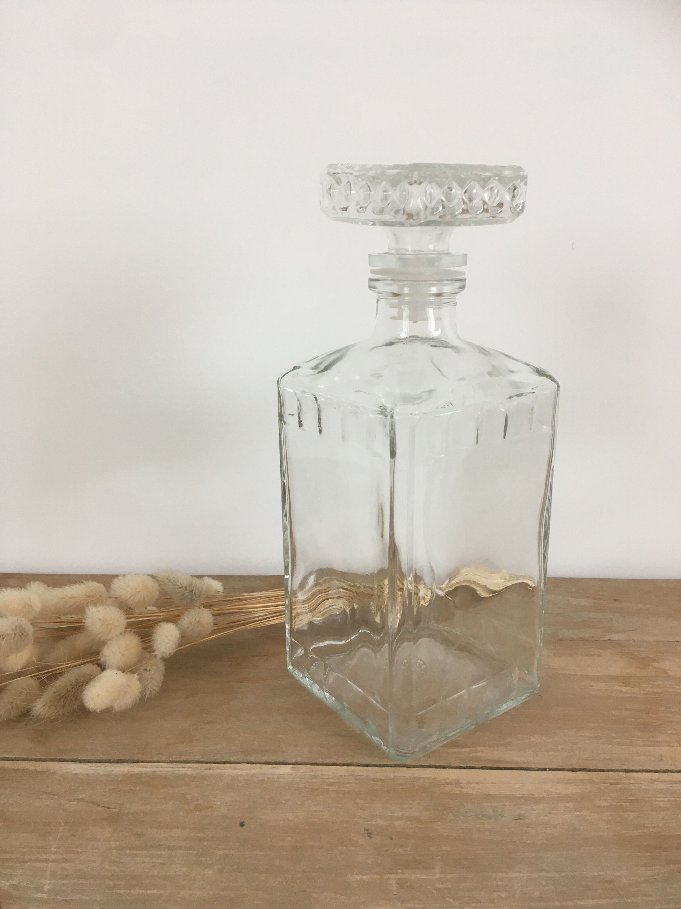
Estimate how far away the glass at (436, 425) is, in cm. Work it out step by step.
Edges: (413, 162), (413, 759)
Real size ≈ 26.3 cm
Size in pixels = 759 − 162 = 597 px
Focal length ≈ 760 px
Distance from the camera = focal length × real size ÷ size in pixels = 760 × 26.3 ÷ 597 = 33.5 cm
